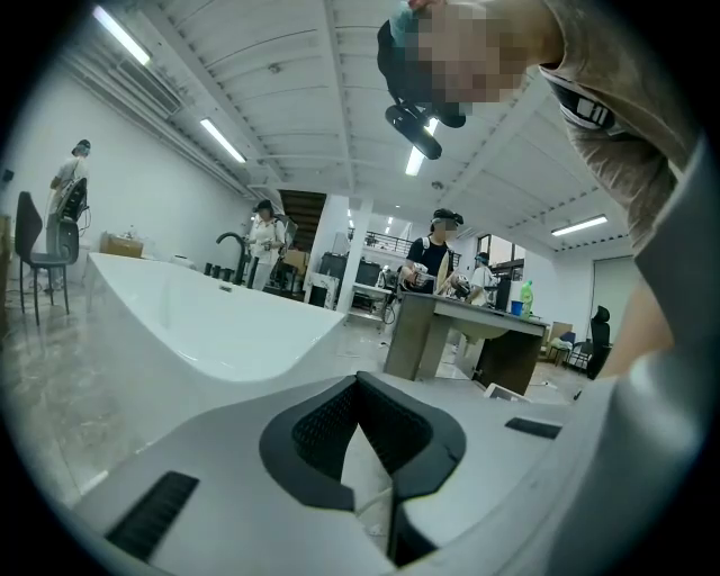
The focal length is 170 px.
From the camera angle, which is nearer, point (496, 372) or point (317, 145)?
point (496, 372)

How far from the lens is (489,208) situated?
290.8 cm

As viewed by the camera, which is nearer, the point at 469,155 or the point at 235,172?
the point at 469,155

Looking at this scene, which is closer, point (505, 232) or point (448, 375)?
point (448, 375)

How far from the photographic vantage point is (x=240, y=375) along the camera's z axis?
18.4 centimetres

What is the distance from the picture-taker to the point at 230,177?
2.933 meters

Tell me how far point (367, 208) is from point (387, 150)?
1255mm

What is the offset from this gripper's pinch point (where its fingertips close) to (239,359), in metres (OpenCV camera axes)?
(-0.197, 0.059, 0.111)

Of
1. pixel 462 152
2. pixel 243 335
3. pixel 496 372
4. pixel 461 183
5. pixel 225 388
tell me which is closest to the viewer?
pixel 225 388

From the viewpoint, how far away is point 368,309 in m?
3.522

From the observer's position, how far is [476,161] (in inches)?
70.13

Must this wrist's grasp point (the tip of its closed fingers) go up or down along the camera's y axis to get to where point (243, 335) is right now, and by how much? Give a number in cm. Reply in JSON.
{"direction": "down", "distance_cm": 5.0}

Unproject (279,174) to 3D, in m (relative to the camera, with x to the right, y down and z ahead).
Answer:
(-1.782, -2.508, 3.143)

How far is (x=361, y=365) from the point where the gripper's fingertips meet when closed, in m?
1.616

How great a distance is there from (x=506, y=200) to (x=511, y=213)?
0.562 metres

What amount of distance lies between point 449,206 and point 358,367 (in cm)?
366.7

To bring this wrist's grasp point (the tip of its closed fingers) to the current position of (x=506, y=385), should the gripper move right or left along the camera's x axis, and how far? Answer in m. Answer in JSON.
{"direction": "right", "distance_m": 0.944}

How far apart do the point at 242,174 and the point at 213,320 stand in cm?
486.4

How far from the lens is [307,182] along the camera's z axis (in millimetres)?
3382

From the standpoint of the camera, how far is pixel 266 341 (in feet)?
1.068

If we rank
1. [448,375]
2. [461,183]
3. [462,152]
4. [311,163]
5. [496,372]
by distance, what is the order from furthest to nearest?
[311,163] → [461,183] → [462,152] → [448,375] → [496,372]

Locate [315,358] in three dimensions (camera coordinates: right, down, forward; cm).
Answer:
(-11.4, 18.1, 40.8)

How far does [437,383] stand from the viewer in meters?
0.982

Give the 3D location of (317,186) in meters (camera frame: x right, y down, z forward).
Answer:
(-0.936, -2.257, 3.370)

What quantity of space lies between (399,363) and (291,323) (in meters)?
0.599

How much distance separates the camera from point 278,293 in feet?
10.174

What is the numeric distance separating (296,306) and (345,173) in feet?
10.884
